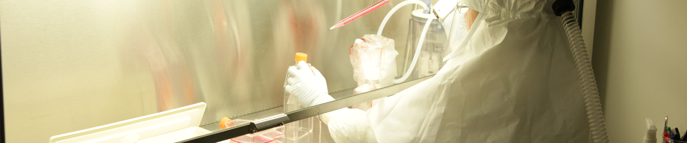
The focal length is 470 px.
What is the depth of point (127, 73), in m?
1.058
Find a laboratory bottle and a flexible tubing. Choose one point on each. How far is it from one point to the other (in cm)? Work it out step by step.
Laboratory bottle: at (428, 46), depth ≈ 152.0 cm
Flexible tubing: at (416, 53), depth ≈ 152.0 cm
Difference in the image plane ≈ 4.3 cm
Depth difference = 152.0 − 152.0 = 0.0 cm
Distance = √(difference in the image plane² + depth difference²) = √(4.3² + 0.0²) = 4.3 cm
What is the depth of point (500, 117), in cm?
90.4
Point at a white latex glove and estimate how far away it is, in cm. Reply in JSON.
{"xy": [307, 85], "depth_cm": 104.6}
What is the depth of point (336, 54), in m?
1.395
